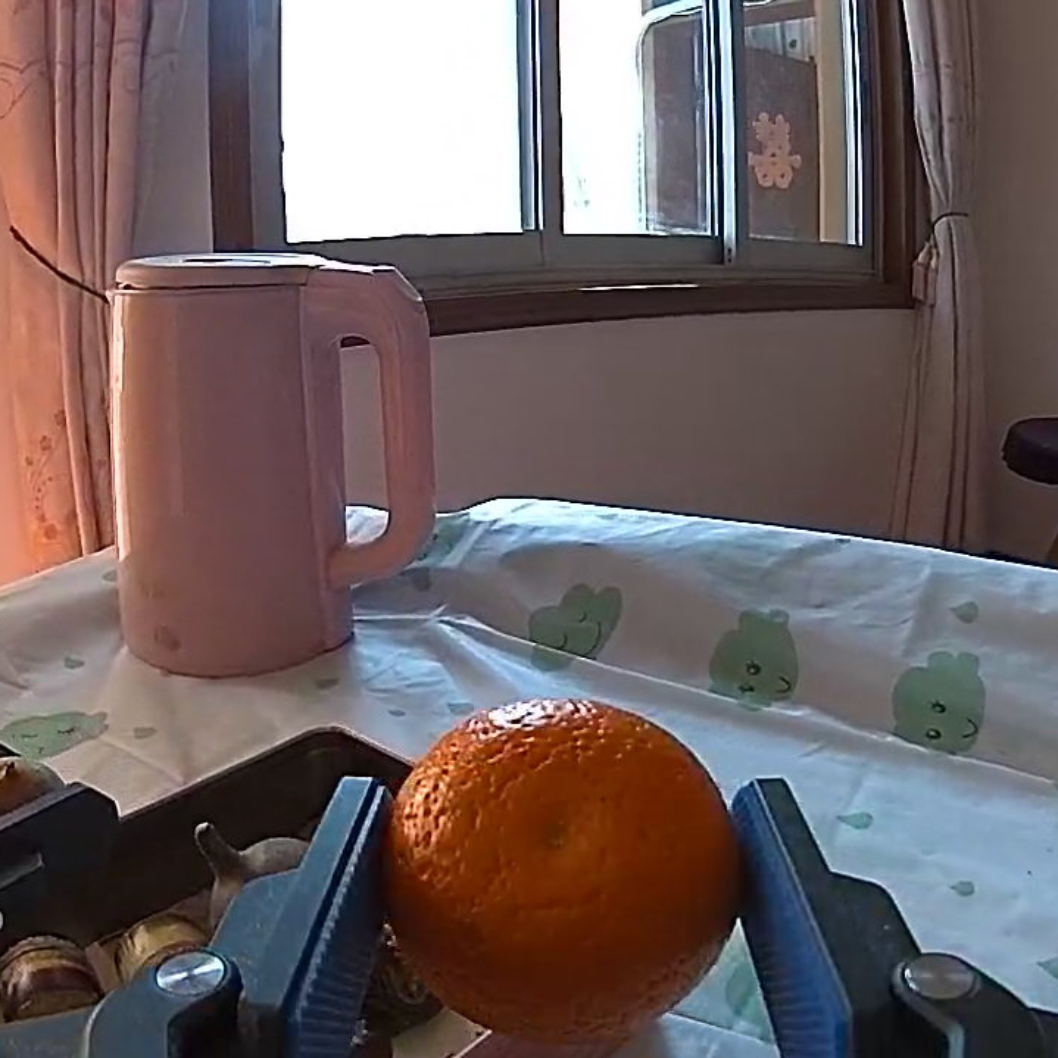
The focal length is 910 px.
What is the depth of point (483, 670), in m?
0.438
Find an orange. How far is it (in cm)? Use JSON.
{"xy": [561, 867], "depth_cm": 9.7}
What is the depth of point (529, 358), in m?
1.440
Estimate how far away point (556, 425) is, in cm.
151.2
